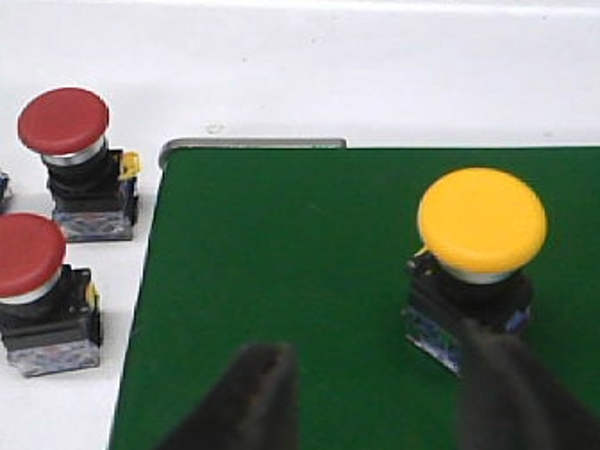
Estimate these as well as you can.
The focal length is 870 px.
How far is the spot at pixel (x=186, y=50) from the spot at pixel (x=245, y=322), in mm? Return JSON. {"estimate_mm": 236}
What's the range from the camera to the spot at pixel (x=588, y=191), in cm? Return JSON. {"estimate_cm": 35.1}
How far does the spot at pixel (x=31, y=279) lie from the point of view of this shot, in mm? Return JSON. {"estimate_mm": 334}
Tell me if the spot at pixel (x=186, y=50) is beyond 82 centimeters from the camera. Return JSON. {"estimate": false}
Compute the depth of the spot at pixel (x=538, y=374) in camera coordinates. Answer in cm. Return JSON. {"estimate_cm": 10.0}
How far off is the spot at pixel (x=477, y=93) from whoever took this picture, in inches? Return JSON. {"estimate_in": 18.8}
